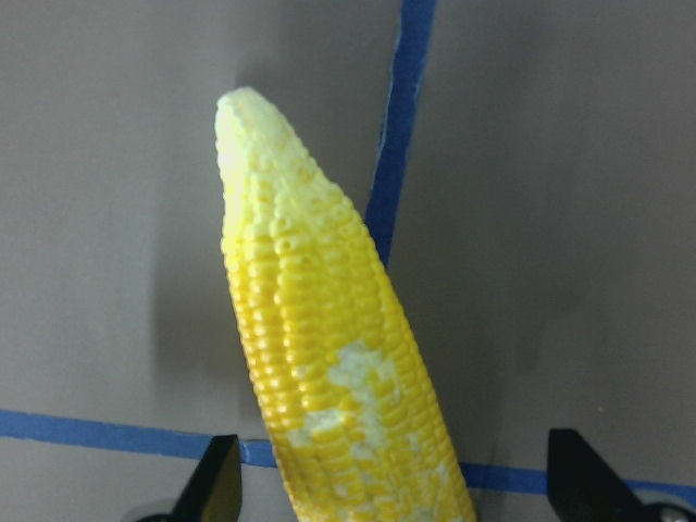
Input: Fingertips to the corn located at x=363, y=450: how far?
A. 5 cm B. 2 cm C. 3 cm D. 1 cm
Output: C
